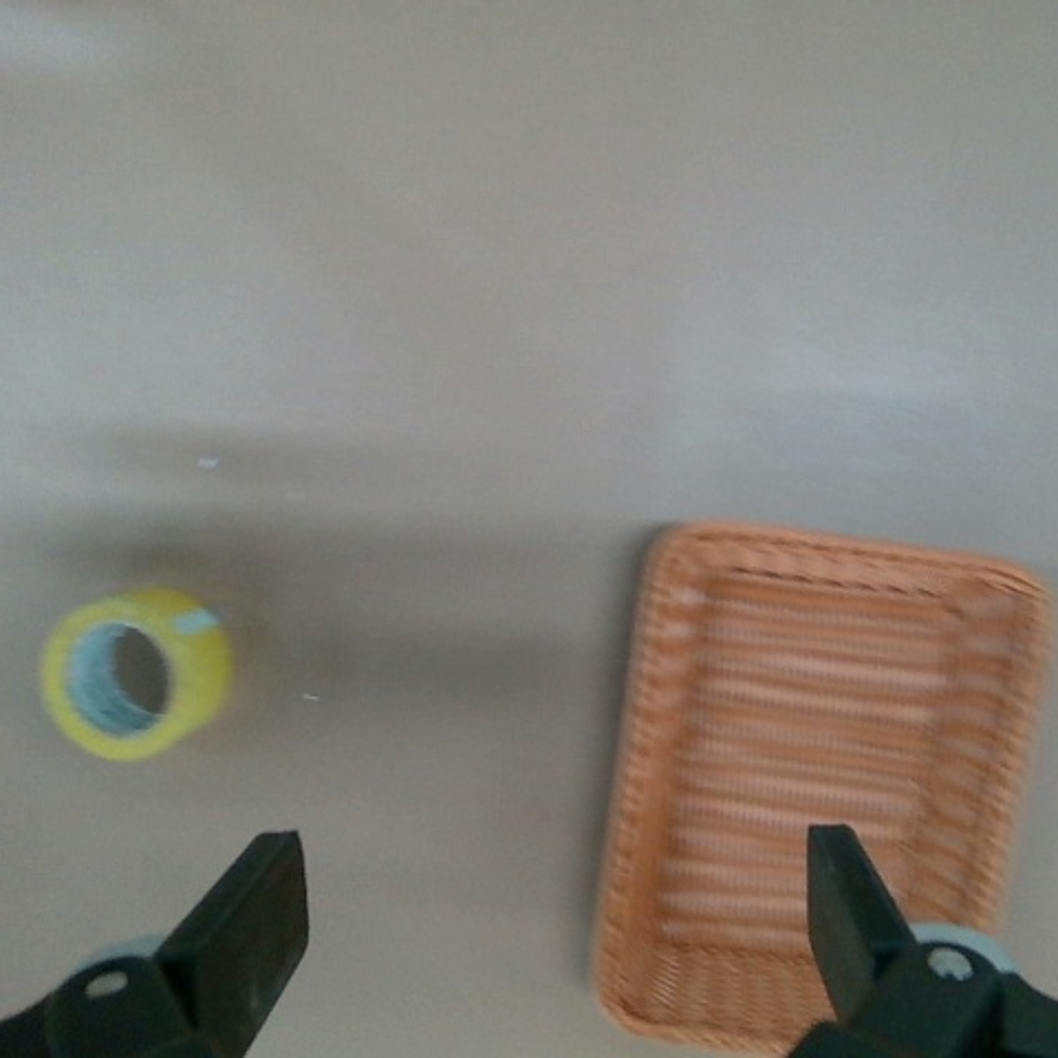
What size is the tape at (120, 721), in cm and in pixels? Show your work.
Actual size: about 10.8 cm
Edges: (113, 597), (162, 750)
Size in the image = sqrt((162 - 113)^2 + (750 - 597)^2) = 161 px
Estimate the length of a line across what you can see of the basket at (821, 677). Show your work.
Actual size: about 24.8 cm
Edges: (618, 770), (1013, 825)
Size in the image = sqrt((1013 - 618)^2 + (825 - 770)^2) = 399 px
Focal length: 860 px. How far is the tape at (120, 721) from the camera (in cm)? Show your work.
Distance = focal length * actual size / size in the image = 860 * 10.8 / 161 = 57.7 cm
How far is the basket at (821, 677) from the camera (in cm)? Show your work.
Distance = focal length * actual size / size in the image = 860 * 24.8 / 399 = 53.5 cm
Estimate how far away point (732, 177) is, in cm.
55.2
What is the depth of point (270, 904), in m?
0.133
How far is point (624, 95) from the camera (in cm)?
55.1
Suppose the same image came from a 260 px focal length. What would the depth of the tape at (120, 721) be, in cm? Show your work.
Distance = focal length * actual size / size in the image = 260 * 10.8 / 161 = 17.4 cm
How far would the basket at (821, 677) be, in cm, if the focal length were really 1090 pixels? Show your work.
Distance = focal length * actual size / size in the image = 1090 * 24.8 / 399 = 67.7 cm
